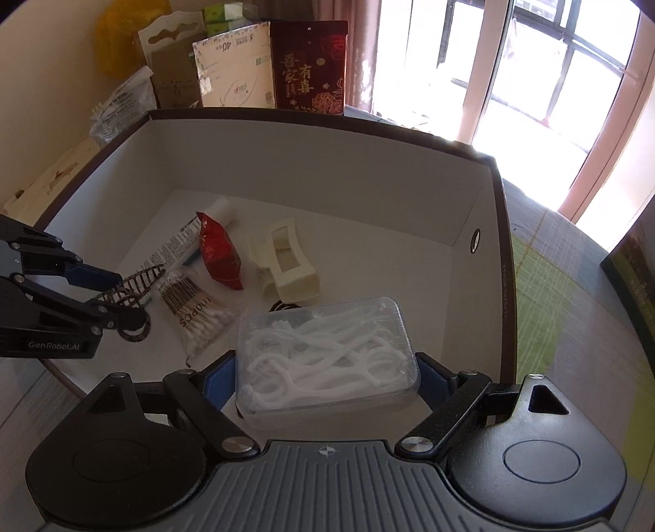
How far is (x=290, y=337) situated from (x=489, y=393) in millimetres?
85

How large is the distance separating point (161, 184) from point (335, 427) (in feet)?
1.066

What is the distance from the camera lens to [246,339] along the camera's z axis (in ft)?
0.436

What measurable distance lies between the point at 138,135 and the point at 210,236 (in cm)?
15.4

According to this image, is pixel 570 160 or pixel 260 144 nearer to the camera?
pixel 260 144

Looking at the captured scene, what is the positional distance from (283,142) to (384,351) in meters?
0.210

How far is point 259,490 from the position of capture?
4.4cm

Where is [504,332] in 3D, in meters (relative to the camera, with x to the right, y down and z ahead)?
(0.087, 0.024, 0.130)

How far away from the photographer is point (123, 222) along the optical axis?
27.7cm

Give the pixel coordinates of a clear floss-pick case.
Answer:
(328, 356)

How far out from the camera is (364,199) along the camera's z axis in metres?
0.283

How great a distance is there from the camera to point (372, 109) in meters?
1.411

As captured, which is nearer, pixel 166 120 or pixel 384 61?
pixel 166 120

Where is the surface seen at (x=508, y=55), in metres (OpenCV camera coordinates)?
(0.786, -0.989, 0.866)

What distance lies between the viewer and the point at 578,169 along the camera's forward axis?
3.291 ft

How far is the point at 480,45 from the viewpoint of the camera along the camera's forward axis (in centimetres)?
90.1

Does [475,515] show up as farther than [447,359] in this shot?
No

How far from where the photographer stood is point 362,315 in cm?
13.9
